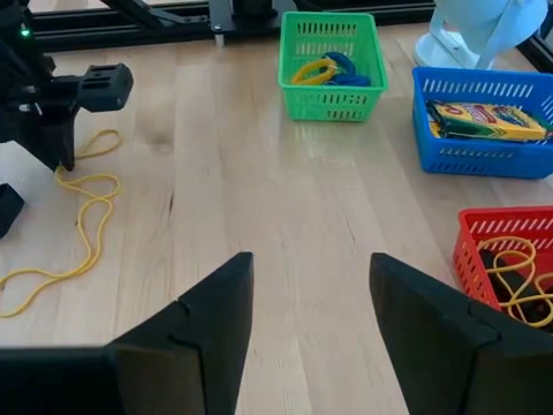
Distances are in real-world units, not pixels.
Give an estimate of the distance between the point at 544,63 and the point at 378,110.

approx. 0.245 m

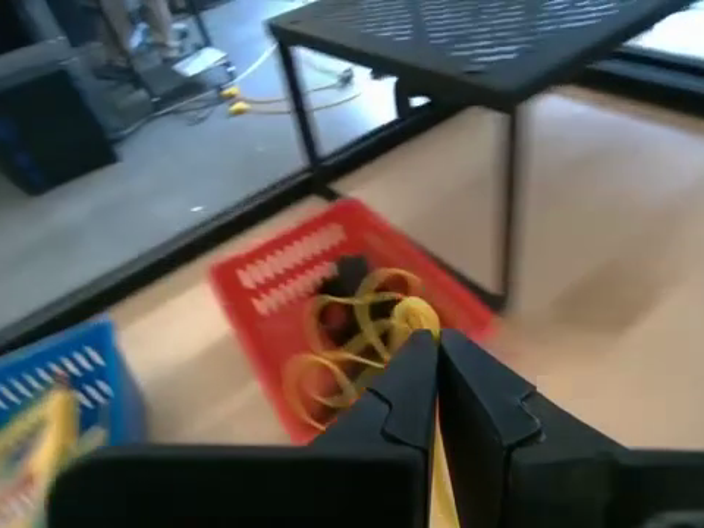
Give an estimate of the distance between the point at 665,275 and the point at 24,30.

approx. 3.002 m

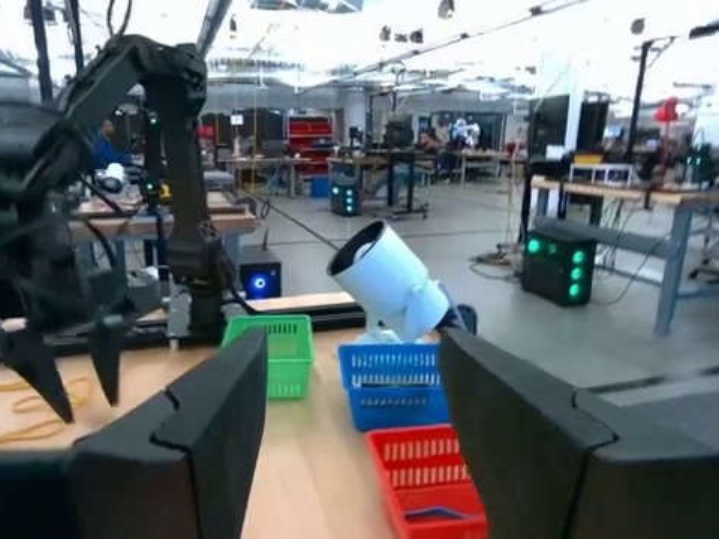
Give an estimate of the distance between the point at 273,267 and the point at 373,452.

approx. 2.341 m

